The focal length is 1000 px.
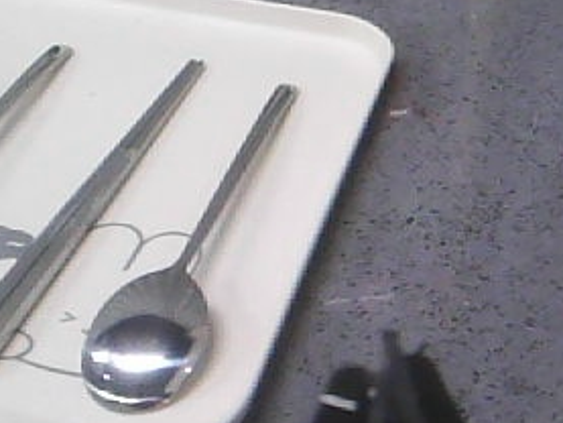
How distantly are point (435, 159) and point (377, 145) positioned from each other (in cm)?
2.6

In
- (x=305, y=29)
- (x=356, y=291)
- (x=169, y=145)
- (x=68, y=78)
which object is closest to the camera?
(x=356, y=291)

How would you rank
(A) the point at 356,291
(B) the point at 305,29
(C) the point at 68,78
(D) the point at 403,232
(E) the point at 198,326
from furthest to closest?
(B) the point at 305,29 > (C) the point at 68,78 > (D) the point at 403,232 > (A) the point at 356,291 > (E) the point at 198,326

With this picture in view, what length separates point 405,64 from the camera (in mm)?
467

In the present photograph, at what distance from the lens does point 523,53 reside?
47.6cm

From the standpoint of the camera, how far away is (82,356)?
12.54 inches

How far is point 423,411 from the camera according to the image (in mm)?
99

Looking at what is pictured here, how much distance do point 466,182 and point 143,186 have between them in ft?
0.417

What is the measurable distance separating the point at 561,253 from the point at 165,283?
0.144 metres

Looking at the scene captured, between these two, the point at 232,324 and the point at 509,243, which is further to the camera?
the point at 509,243

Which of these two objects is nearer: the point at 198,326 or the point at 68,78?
the point at 198,326

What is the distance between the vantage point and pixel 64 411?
12.13 inches

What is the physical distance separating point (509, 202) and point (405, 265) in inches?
2.26

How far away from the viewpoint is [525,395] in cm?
31.1

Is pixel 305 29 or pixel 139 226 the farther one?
pixel 305 29

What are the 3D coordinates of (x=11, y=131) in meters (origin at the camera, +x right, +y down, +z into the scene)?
(-0.110, -0.033, 0.419)

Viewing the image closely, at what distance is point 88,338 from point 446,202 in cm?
14.6

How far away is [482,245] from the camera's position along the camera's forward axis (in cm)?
36.5

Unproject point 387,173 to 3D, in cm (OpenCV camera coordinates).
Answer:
(4.2, -1.5, 40.0)

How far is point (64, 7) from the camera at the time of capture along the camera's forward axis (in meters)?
0.503

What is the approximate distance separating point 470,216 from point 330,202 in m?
0.056

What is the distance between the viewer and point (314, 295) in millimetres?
346

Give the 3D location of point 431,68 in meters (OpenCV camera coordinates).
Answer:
(0.071, -0.068, 0.465)
